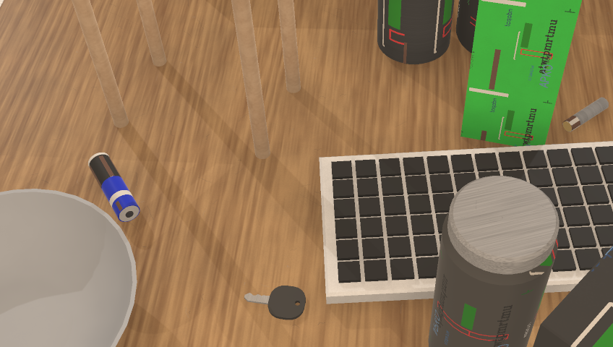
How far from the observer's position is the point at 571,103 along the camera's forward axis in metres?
0.70

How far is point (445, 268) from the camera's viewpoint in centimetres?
46.8

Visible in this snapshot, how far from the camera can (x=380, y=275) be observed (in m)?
0.59

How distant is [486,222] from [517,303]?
0.05m

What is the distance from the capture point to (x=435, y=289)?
1.666ft

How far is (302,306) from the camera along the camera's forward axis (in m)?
0.59

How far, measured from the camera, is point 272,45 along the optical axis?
2.533 ft

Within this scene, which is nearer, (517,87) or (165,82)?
(517,87)

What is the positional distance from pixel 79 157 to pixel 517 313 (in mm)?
397

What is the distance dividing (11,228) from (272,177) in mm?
205

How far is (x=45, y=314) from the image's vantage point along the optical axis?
23.43 inches

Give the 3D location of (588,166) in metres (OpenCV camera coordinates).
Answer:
(0.219, -0.005, 0.638)

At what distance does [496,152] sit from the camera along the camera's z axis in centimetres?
65.6

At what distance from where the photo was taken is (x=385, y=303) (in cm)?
59.0

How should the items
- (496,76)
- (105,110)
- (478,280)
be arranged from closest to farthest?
(478,280) < (496,76) < (105,110)

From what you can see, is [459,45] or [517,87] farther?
[459,45]

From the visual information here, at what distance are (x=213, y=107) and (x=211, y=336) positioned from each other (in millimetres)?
225

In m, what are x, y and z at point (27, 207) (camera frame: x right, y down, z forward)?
(-0.210, 0.026, 0.620)

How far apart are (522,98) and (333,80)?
0.18 metres

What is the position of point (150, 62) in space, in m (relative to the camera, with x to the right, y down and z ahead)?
(-0.145, -0.103, 0.766)

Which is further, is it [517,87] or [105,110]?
[105,110]

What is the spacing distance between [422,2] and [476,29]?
0.10 metres

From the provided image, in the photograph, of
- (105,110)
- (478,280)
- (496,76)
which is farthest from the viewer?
(105,110)
